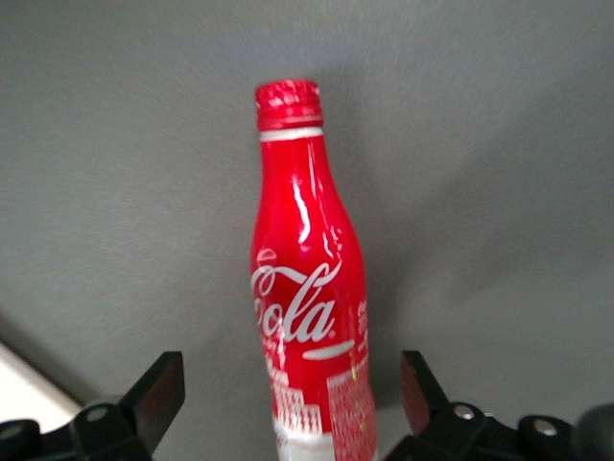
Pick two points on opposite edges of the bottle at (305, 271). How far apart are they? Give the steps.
Physical size ≈ 4.4 cm
Edge pixels: (251, 276), (364, 267)
Size in the image = √((364 - 251)² + (276 - 267)²) = 113 px
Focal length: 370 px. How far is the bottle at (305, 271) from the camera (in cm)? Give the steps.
Distance = focal length × physical size / size in the image = 370 × 4.4 / 113 = 14.4 cm
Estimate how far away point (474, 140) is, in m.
0.172
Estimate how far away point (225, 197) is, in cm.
18.4
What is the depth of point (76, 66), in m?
0.173
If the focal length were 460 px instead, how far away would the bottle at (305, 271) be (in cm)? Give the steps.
Distance = focal length × physical size / size in the image = 460 × 4.4 / 113 = 17.9 cm
